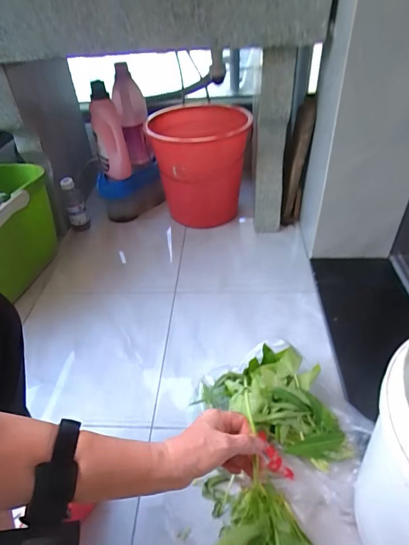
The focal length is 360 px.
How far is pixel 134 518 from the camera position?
2.031 ft

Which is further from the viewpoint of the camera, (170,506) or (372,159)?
(372,159)

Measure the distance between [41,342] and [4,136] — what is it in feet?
2.478

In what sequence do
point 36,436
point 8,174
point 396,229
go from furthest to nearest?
point 8,174 → point 396,229 → point 36,436

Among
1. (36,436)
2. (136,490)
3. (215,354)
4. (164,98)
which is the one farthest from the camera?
(164,98)

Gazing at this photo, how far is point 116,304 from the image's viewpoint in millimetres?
1030

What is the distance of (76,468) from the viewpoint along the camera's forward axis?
1.108ft

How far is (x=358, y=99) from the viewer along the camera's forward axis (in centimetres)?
85.3

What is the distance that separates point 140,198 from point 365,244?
77.3 centimetres

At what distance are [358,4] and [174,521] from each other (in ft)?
3.227

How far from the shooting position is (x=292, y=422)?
0.630 metres

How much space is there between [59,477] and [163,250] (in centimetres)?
103.6

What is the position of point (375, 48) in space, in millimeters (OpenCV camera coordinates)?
(356, -466, 758)

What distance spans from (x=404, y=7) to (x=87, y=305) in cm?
98.7

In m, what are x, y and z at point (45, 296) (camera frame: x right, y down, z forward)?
(-0.469, 0.070, 1.079)

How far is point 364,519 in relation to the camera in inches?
23.09

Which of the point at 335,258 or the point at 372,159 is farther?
the point at 335,258

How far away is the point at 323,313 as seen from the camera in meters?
0.939

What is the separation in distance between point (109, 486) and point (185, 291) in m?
0.691

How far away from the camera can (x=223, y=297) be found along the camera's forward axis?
1.004 meters

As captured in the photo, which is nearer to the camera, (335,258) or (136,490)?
(136,490)

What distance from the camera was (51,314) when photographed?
101.9 centimetres

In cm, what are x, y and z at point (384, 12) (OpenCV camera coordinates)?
(34.4, -49.6, 69.6)
